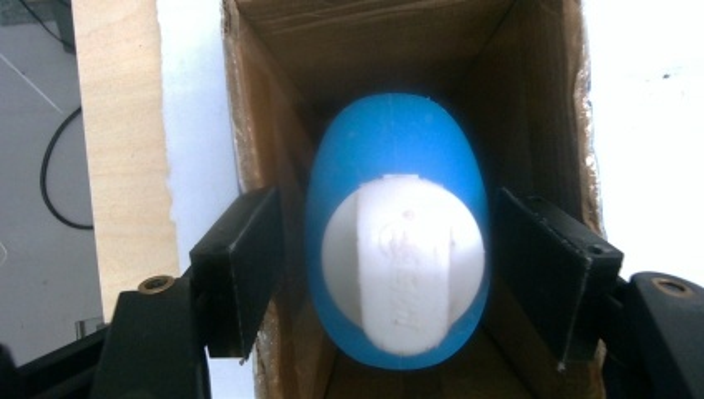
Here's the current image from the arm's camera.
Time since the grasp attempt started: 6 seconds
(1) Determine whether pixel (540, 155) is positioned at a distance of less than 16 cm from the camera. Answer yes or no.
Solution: yes
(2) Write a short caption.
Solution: Black gripper fingers reach into a cardboard box around a blue and white object.
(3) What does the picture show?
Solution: A blue, rounded object with a white end sits in an open brown cardboard box, with black gripper fingers on either side of it.
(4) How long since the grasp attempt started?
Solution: The grasp attempt started 6 seconds ago.
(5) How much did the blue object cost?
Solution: Can't tell from the photo.
